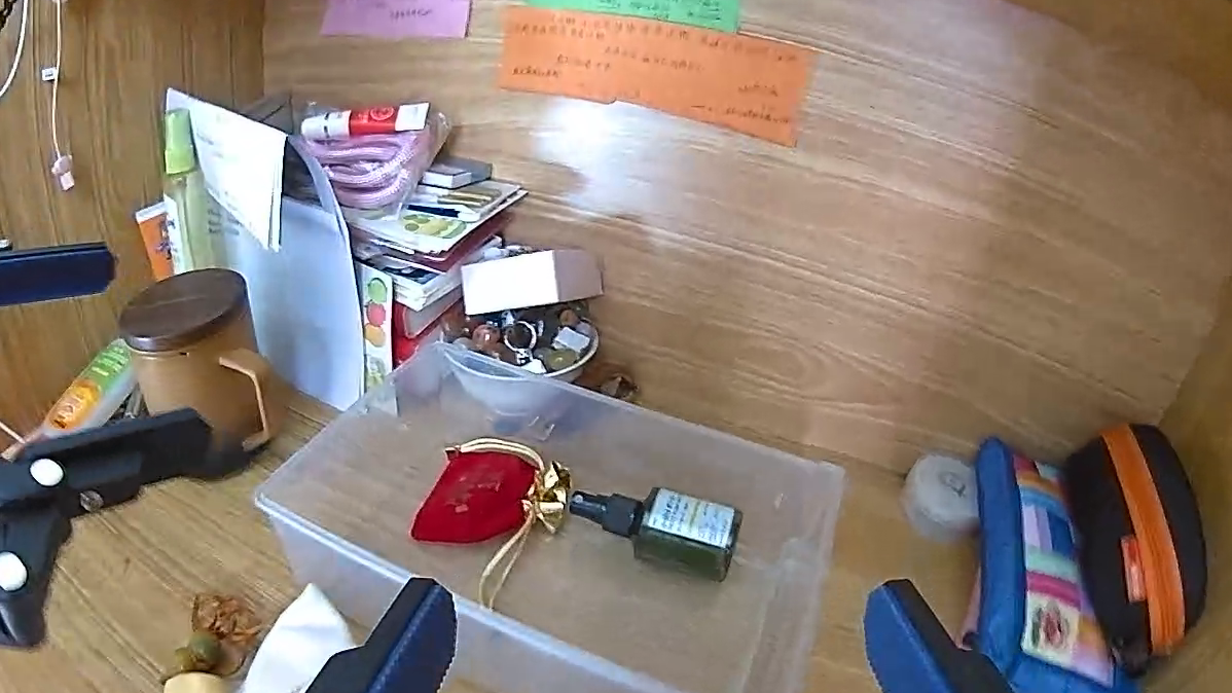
(1) From the camera's view, does putting your hand on the left side of the red drawstring pouch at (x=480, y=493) and pushing move the red drawstring pouch toward the green bottle at (x=675, y=531)?
Solution: Yes
(2) Reading the image from its right edge, does the brown mug come later than the red drawstring pouch?
Solution: Yes
(3) Starting at the middle of the photo, does the path to the brown mug head towards or away from the left border?
Solution: Towards
